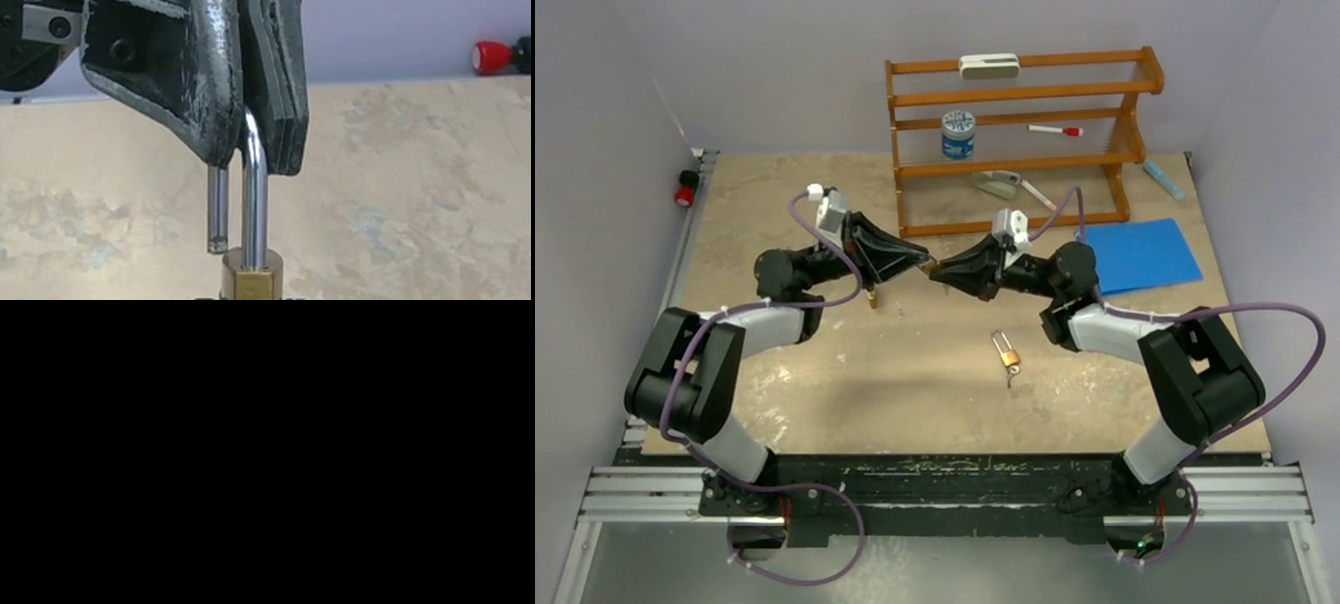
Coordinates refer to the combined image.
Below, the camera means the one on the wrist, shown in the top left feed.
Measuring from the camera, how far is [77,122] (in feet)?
2.12

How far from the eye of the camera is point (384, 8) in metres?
0.74

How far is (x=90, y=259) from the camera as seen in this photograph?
0.49m

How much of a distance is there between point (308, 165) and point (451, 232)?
0.457 ft

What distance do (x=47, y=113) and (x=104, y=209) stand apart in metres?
0.17

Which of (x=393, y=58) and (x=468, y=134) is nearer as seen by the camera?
(x=468, y=134)

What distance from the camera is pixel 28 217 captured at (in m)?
0.53

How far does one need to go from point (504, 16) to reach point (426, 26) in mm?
88

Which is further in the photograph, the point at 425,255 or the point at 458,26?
the point at 458,26

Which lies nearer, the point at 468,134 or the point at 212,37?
the point at 212,37

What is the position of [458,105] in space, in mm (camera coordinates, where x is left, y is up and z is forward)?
(-193, 43, 684)

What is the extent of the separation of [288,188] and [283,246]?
7.3cm

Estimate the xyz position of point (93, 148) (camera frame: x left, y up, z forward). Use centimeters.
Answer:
(15.6, 0.0, 60.9)

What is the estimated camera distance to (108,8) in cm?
18.0

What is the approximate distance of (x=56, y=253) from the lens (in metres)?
0.49

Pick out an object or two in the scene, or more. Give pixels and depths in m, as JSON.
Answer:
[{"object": "small brass padlock", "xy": [249, 287], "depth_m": 0.118}]

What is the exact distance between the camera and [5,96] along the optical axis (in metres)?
0.71

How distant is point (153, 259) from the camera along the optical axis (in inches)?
19.26
